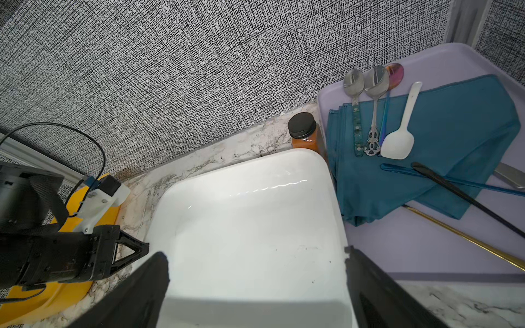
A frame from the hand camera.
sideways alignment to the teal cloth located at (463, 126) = Right by 0.303 m.
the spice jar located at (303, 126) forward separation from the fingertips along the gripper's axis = 0.215 m.
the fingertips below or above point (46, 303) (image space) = Above.
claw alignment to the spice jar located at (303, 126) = Right by 0.072 m, up by 0.002 m.
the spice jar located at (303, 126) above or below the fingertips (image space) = Above.
